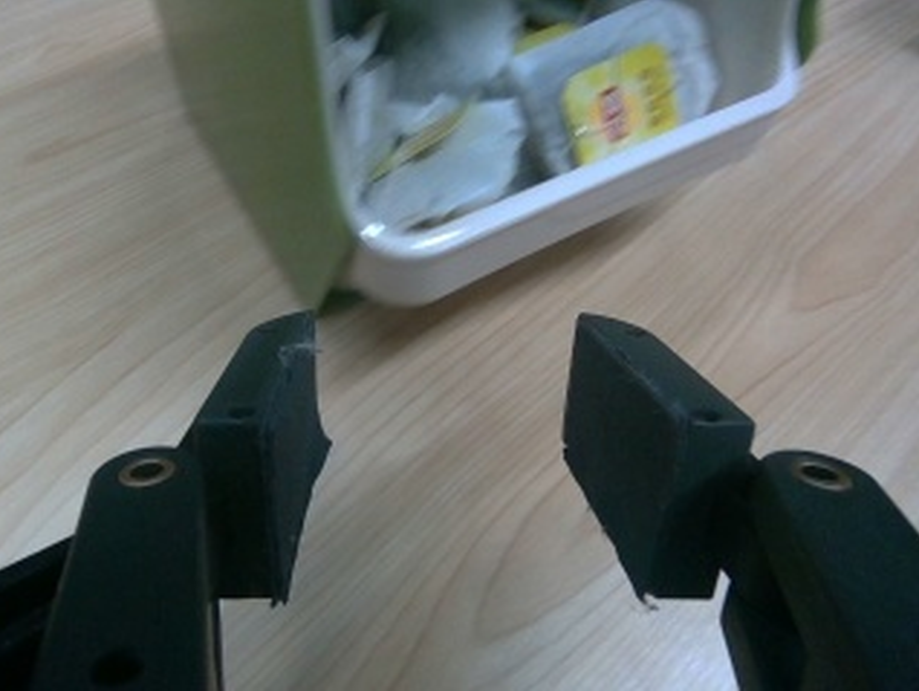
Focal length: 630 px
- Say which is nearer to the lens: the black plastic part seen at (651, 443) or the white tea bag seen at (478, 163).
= black plastic part
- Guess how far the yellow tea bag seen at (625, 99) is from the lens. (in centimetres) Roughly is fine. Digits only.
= 17
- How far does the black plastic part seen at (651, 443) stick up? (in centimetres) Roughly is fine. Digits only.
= 8
